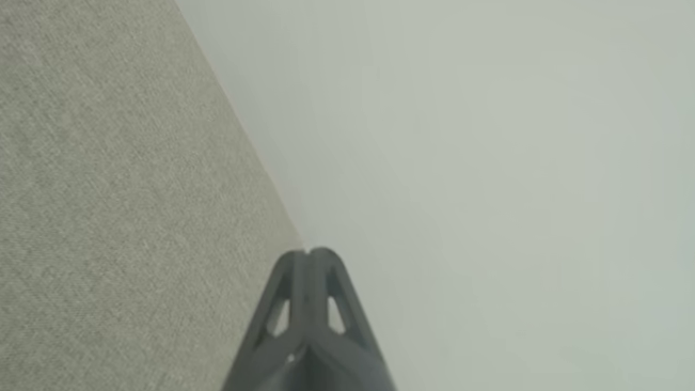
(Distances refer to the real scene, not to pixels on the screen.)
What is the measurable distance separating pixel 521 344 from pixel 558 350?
0.199ft

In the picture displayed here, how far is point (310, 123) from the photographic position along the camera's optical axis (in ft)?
2.033

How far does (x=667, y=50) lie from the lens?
0.563 meters

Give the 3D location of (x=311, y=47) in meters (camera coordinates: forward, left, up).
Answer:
(0.573, 0.040, 0.159)

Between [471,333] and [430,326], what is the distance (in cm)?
6.3

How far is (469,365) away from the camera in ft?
2.730

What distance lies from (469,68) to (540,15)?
8.6 centimetres

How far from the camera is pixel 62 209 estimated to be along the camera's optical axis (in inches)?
7.85

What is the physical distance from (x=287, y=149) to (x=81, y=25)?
1.300 feet

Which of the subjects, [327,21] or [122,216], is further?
[327,21]

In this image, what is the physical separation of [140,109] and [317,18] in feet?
1.065

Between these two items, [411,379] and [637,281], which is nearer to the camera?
[637,281]

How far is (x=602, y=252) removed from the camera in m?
0.704

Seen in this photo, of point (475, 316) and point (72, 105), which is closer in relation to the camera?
point (72, 105)

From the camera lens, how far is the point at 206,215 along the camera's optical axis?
0.306 metres

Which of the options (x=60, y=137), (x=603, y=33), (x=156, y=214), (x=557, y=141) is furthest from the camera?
(x=557, y=141)

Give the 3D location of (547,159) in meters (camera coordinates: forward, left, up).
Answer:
(0.633, -0.236, 0.043)

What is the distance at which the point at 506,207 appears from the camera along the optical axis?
26.43 inches

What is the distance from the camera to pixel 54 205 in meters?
0.196

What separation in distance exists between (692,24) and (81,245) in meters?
0.604

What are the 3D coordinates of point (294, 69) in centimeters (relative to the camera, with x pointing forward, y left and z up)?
(58.7, 6.0, 13.9)

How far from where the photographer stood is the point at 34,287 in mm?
177

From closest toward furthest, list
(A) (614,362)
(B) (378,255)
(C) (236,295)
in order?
(C) (236,295)
(B) (378,255)
(A) (614,362)
